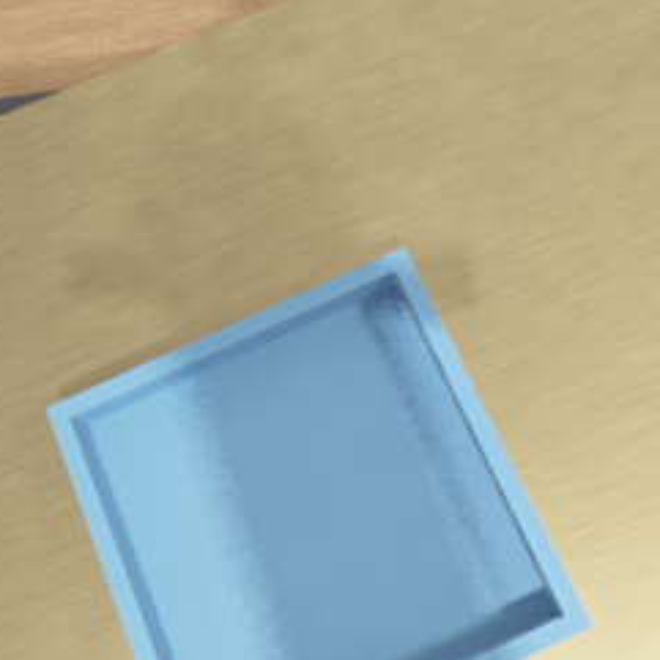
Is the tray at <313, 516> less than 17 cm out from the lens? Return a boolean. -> false
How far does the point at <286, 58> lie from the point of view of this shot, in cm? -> 35.3 cm
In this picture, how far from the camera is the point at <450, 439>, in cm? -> 31.2 cm
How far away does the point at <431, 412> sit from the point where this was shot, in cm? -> 31.4 cm
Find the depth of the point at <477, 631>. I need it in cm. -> 29.7 cm
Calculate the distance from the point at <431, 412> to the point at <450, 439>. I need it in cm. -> 1.1 cm
